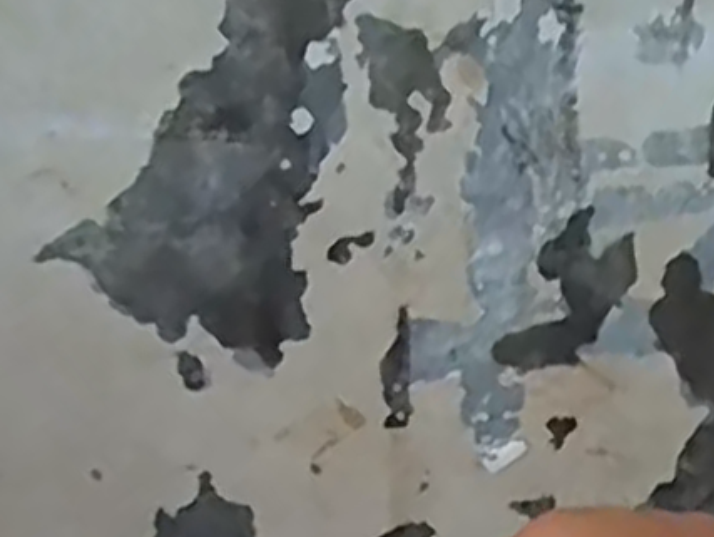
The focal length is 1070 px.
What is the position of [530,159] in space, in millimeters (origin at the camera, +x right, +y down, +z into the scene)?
(155, -97, 944)

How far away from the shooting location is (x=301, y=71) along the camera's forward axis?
2.937 ft

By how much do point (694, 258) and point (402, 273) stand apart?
28.3 cm

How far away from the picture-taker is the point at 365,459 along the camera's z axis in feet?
3.344

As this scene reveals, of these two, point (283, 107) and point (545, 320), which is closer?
point (283, 107)

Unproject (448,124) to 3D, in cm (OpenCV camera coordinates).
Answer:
(8.0, -12.5, 92.2)

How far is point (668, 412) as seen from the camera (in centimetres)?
104.9

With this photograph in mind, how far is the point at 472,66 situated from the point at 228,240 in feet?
0.849

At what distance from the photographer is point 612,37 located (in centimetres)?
91.8

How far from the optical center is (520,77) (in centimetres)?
91.8

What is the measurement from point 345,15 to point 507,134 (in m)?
0.176

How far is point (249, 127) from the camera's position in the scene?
904mm

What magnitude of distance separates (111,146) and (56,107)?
0.054 meters

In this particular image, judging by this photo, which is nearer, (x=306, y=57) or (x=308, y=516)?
(x=306, y=57)

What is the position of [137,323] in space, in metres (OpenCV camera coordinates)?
(-0.187, 0.046, 0.946)

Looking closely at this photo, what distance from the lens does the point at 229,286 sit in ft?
3.109

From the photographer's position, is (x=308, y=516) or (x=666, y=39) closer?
(x=666, y=39)

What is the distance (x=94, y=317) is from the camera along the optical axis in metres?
0.946

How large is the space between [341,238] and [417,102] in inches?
5.33

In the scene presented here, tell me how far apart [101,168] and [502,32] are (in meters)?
0.356

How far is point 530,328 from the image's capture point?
998 millimetres
